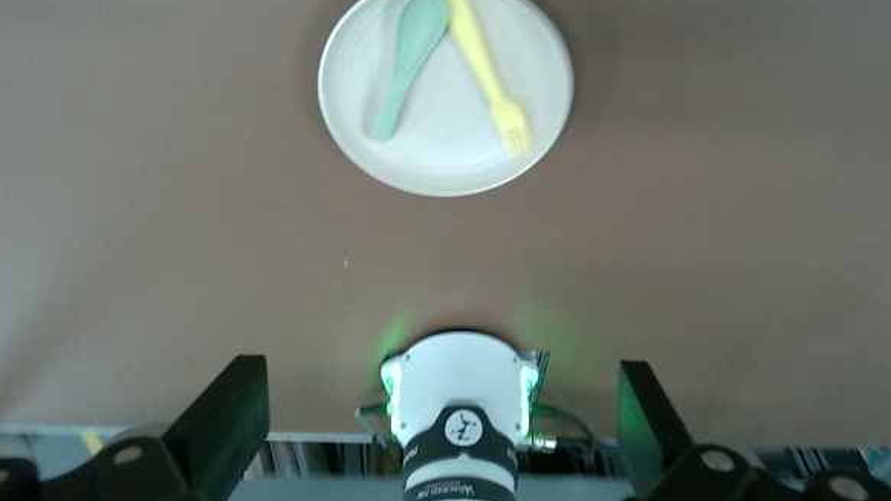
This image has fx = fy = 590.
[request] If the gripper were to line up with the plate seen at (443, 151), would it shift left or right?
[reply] Left, as far as I can tell.
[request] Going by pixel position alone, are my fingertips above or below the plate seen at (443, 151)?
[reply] The fingertips appear below the plate seen at (443, 151) in the frame.
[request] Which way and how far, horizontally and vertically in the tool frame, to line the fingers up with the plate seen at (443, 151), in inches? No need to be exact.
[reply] It's 1 in left and 2 in up.
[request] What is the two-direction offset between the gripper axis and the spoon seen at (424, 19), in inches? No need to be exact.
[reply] You'd move 1 in left and 6 in up.
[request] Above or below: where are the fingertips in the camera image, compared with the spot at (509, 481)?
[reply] In the camera image, the fingertips are above the spot at (509, 481).
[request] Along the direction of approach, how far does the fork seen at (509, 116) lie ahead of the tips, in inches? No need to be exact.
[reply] Estimated 13 in.
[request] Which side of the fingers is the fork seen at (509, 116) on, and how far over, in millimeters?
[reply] Roughly 33 mm right.
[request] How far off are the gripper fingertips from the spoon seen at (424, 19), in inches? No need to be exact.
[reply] roughly 13 in
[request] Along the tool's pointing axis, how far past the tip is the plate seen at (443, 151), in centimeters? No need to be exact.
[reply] 37 cm along the approach axis.
